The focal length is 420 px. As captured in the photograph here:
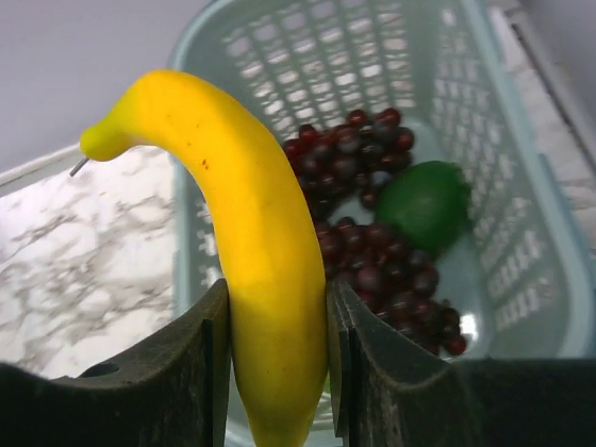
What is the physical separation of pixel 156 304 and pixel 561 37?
0.46 meters

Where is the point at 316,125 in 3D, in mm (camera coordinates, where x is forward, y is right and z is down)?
(395, 17, -92)

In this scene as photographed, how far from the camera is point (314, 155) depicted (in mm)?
349

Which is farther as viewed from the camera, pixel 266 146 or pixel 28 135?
pixel 28 135

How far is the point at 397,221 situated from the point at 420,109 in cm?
12.6

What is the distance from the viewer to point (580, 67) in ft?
1.20

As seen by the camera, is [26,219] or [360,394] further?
[26,219]

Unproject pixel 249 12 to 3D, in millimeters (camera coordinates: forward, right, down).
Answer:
(289, -33, -144)

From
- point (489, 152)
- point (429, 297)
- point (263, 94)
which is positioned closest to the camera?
point (489, 152)

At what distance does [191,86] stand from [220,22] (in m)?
0.16

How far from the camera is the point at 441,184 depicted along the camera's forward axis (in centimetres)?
30.7

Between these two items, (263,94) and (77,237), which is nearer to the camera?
(263,94)

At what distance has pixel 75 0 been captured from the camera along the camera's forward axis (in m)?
0.39

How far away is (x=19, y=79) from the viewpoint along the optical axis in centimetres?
45.6

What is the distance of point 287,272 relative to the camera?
128mm

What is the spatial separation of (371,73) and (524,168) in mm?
188

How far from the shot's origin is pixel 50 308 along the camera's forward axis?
47.5 cm

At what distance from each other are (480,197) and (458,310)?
91 millimetres

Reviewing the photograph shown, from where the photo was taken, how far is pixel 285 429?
0.12 meters

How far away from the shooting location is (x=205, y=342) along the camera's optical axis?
9.5 cm

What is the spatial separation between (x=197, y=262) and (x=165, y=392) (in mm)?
182

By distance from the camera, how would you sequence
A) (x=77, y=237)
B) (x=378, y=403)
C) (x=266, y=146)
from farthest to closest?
(x=77, y=237) → (x=266, y=146) → (x=378, y=403)

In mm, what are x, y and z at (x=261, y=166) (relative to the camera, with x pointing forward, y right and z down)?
(140, -12, -19)
